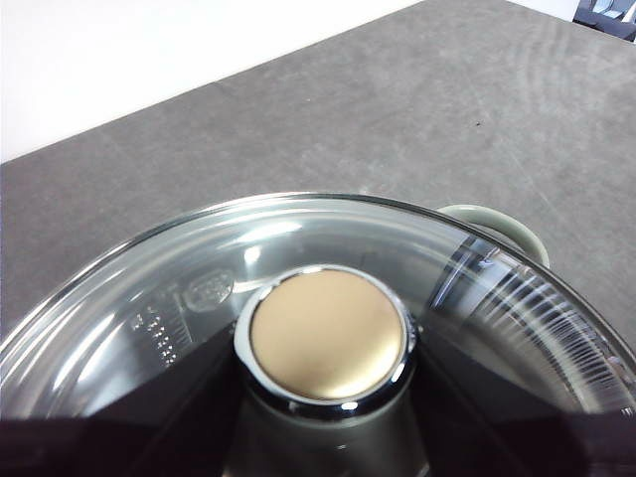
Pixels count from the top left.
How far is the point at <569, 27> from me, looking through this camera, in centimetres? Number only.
70.6
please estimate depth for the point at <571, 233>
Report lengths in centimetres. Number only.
40.5
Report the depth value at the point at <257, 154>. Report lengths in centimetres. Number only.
47.8
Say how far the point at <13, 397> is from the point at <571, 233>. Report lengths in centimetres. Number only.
41.7
